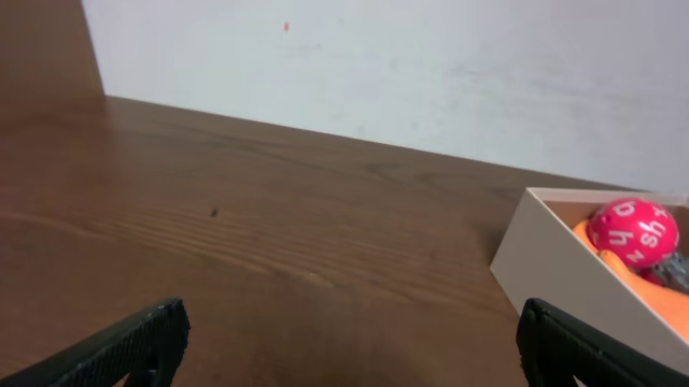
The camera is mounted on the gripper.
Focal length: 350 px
distance camera to the spot at pixel x=34, y=95:
0.538 meters
the spot at pixel x=166, y=359 ↔ the spot at pixel x=248, y=123 distance:
0.587 meters
range to the spot at pixel x=610, y=157:
0.571 meters
the spot at pixel x=465, y=32 camera distance:
0.509 meters
camera range to the spot at pixel x=166, y=359:
0.088 meters
the spot at pixel x=55, y=77 depth estimate:
0.562 meters
distance camera to the spot at pixel x=373, y=225:
0.419 meters
